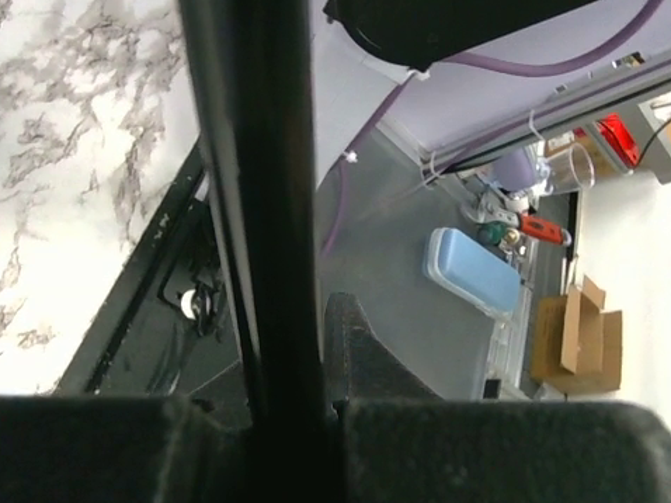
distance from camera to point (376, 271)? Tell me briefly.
Point (376, 271) has a depth from the camera of 28.1 inches.
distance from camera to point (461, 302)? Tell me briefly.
Point (461, 302) has a depth from the camera of 32.0 inches.
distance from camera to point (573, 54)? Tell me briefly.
Point (573, 54) has a depth from the camera of 24.5 inches.
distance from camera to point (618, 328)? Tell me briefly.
Point (618, 328) has a depth from the camera of 92.0 inches.
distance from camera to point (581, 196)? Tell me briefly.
Point (581, 196) has a depth from the camera of 113.4 inches.
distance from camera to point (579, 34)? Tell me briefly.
Point (579, 34) has a depth from the camera of 23.6 inches.
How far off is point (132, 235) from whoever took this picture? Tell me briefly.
The scene depth at point (132, 235) is 20.4 inches.
